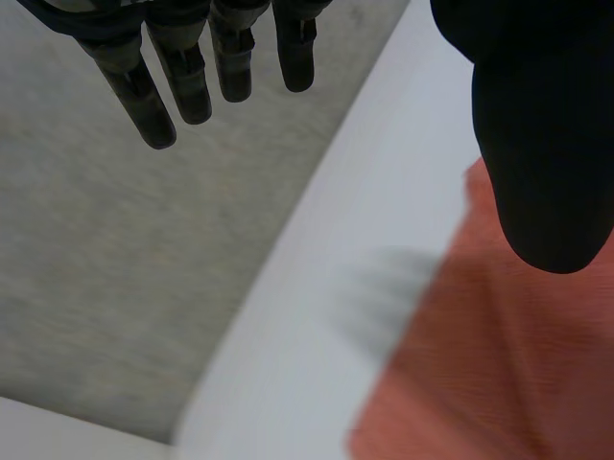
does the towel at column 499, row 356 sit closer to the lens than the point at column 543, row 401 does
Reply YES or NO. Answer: NO
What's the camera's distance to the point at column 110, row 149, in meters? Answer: approx. 0.530 m
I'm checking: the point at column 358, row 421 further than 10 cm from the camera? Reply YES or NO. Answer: YES
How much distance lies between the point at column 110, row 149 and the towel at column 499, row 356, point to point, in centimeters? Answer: approx. 53.7 cm
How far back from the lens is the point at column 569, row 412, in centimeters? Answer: approx. 16.4 cm
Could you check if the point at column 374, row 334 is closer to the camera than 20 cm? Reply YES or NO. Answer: NO
